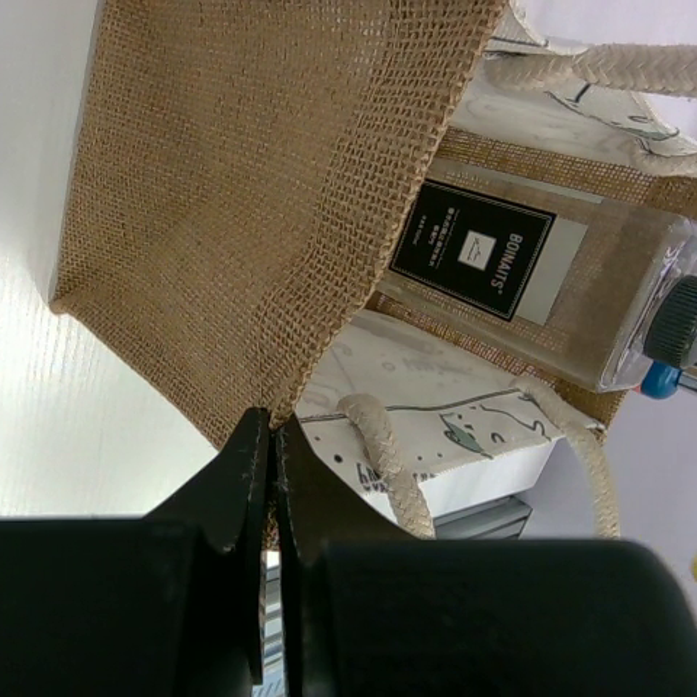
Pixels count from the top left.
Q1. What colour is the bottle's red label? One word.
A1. Black

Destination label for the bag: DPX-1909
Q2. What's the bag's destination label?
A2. The bag's destination label is DPX-1909.

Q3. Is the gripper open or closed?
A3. Closed on the fabric

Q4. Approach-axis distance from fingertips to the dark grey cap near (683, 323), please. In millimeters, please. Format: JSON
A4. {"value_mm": 64}

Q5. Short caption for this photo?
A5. Gripper holding the edge of a burlap bag

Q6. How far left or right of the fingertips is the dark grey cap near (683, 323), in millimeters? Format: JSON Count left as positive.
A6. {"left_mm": -156}

